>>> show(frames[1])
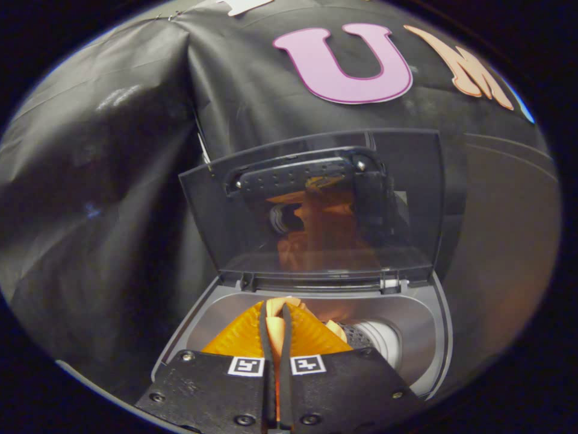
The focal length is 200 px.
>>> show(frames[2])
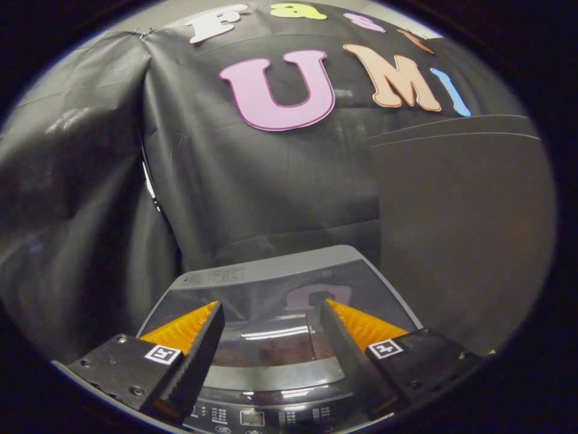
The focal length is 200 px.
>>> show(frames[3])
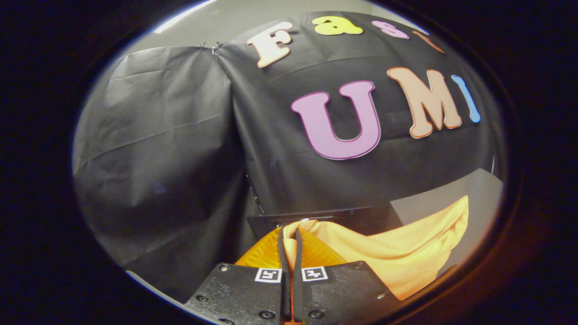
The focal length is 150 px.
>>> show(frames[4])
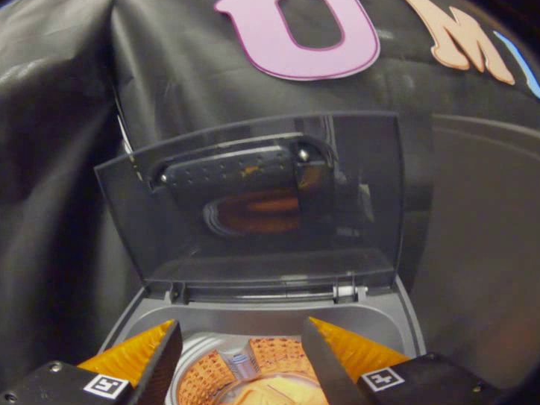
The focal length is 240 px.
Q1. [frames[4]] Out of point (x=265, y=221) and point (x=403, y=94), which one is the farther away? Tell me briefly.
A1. Point (x=403, y=94) is more distant.

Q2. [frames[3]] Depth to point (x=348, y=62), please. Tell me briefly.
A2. About 384 millimeters from the camera.

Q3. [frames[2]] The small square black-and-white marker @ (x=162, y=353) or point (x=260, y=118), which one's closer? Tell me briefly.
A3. The small square black-and-white marker @ (x=162, y=353) is closest.

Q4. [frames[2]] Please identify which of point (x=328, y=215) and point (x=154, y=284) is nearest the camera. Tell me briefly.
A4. Point (x=154, y=284), it seems.

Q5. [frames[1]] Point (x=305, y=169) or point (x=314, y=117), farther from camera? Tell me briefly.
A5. Looks like point (x=314, y=117).

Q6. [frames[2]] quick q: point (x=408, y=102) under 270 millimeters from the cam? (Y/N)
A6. N

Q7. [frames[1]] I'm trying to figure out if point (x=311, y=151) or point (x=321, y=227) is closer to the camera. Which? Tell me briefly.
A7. That would be point (x=311, y=151).

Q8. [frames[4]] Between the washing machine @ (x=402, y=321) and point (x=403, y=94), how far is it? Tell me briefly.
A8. Close to 448 millimeters.

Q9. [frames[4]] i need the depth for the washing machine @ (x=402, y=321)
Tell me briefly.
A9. Around 215 millimeters.

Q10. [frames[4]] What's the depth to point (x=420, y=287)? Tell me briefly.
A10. Approximately 490 millimeters.

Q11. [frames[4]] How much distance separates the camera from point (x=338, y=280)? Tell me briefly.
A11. 280 millimeters.

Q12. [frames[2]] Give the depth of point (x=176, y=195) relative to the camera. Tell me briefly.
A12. Maybe 441 millimeters.

